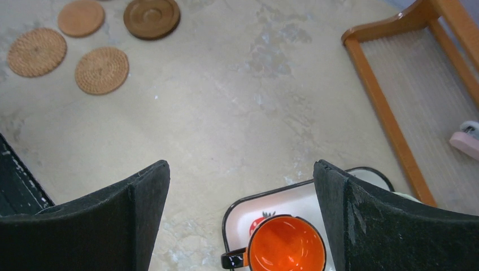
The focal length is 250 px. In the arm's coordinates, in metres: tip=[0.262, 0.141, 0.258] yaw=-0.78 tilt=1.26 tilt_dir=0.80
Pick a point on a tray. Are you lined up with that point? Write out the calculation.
Tray: pixel (291, 200)
Going straight down, the gripper lands at: (246, 205)
Error right in the picture ≈ 0.069 m
Error up in the picture ≈ 0.007 m
Picture right, in the arm's axes = (cos(yaw), sin(yaw)) = (cos(-0.78), sin(-0.78)) = (0.711, -0.703)
Picture up, in the arm's axes = (-sin(yaw), cos(yaw)) = (0.703, 0.711)
Move = error right · picture right + error up · picture up = 0.069 · (0.711, -0.703) + 0.007 · (0.703, 0.711) = (0.054, -0.044) m
New position = tip + move = (0.262, 0.141) + (0.054, -0.044) = (0.316, 0.097) m
Distance to move = √(0.054² + (-0.044)²) = 0.070 m
Lined up (within 0.02 m)? 0.070 ≥ 0.02, so no
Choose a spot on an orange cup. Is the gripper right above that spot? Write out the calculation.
Orange cup: pixel (284, 248)
Going straight down, the gripper lands at: (246, 205)
Error right in the picture ≈ 0.054 m
Error up in the picture ≈ -0.060 m
Picture right, in the arm's axes = (cos(yaw), sin(yaw)) = (cos(-0.78), sin(-0.78)) = (0.711, -0.703)
Picture up, in the arm's axes = (-sin(yaw), cos(yaw)) = (0.703, 0.711)
Move = error right · picture right + error up · picture up = 0.054 · (0.711, -0.703) + (-0.060) · (0.703, 0.711) = (-0.004, -0.081) m
New position = tip + move = (0.262, 0.141) + (-0.004, -0.081) = (0.258, 0.060) m
Distance to move = √((-0.004)² + (-0.081)²) = 0.081 m
Lined up (within 0.02 m)? 0.081 ≥ 0.02, so no
